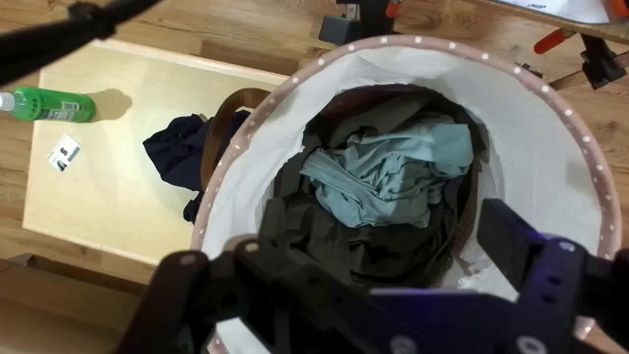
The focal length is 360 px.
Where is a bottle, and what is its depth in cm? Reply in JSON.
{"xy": [54, 105], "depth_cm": 72.6}
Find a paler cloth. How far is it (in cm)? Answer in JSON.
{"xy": [388, 179], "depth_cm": 56.9}
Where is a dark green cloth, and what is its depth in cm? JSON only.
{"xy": [392, 248], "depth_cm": 57.1}
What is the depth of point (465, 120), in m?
0.515
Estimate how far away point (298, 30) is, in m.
1.199
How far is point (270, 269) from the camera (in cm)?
10.1
